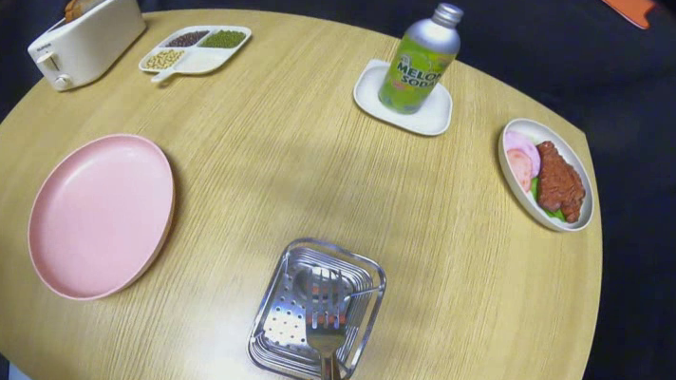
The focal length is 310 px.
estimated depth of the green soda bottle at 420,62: 0.303 meters
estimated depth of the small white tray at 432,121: 0.401 meters
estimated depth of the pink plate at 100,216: 0.271 meters
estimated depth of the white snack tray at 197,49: 0.402 meters
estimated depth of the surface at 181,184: 0.310 meters
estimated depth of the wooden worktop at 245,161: 0.335 meters
